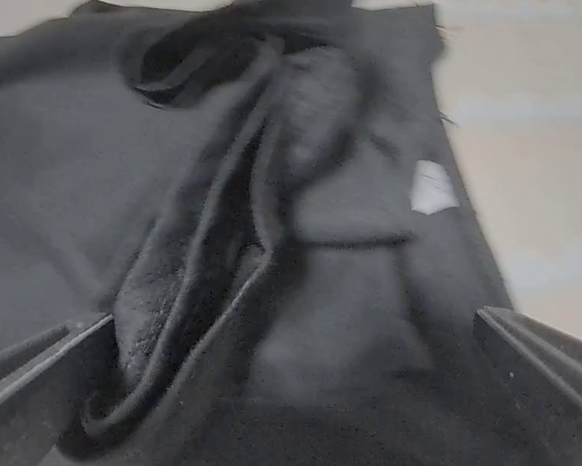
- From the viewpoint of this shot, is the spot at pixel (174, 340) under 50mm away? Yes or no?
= no
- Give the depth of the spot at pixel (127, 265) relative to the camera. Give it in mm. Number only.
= 119
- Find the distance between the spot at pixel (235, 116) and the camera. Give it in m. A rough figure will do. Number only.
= 0.14
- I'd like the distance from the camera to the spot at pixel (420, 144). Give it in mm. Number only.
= 136
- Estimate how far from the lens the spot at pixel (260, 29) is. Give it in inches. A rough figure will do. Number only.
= 6
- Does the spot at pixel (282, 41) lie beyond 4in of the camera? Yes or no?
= yes
